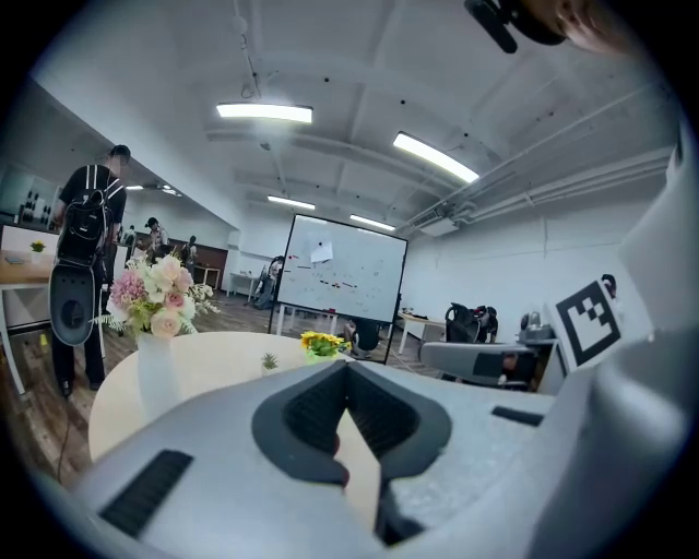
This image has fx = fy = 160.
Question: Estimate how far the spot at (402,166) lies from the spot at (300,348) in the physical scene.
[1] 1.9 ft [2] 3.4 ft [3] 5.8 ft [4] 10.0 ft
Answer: [4] 10.0 ft

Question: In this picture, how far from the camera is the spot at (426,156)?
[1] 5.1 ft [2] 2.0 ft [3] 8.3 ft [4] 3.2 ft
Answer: [1] 5.1 ft

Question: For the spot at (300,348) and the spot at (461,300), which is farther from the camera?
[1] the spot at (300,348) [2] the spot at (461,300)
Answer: [2] the spot at (461,300)

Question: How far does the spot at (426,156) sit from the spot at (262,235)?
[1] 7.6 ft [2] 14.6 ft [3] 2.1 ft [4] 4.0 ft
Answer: [2] 14.6 ft

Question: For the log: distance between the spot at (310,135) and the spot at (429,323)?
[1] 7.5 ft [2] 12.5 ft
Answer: [2] 12.5 ft

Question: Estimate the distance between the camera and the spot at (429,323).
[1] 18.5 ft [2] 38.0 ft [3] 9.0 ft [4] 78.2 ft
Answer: [3] 9.0 ft

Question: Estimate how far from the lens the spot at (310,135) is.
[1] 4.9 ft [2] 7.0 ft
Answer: [2] 7.0 ft

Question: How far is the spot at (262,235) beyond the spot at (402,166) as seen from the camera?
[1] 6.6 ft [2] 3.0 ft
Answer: [1] 6.6 ft

